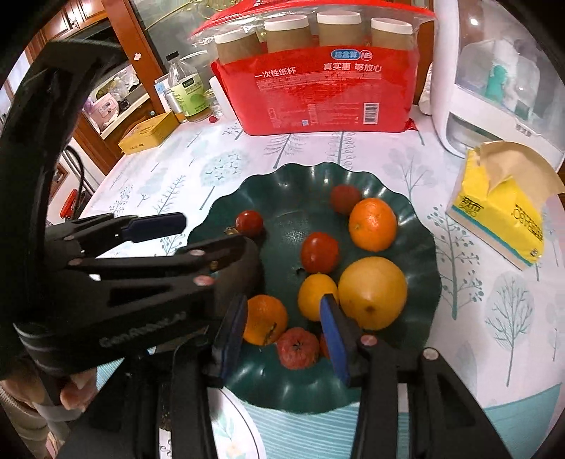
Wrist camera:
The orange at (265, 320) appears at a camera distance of 0.15 meters.
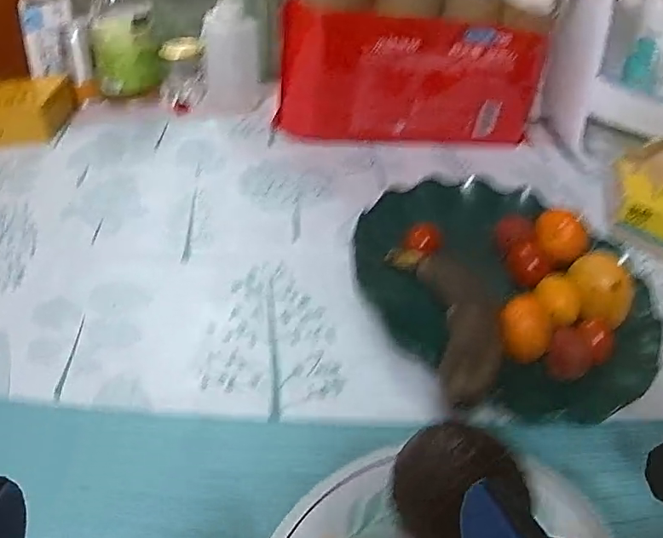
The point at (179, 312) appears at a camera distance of 0.33 meters.
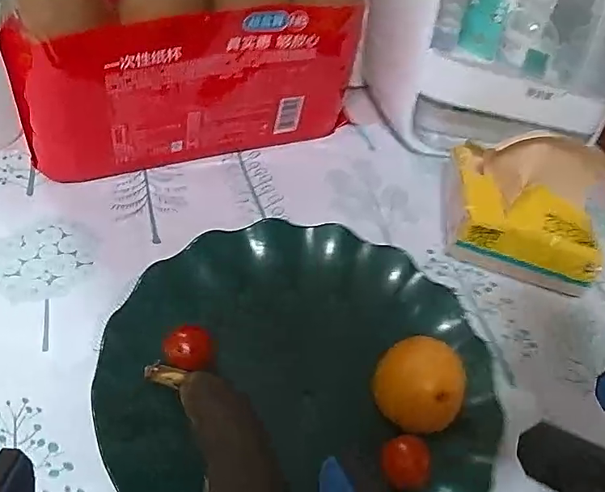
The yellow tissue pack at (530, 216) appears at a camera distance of 0.36 meters.
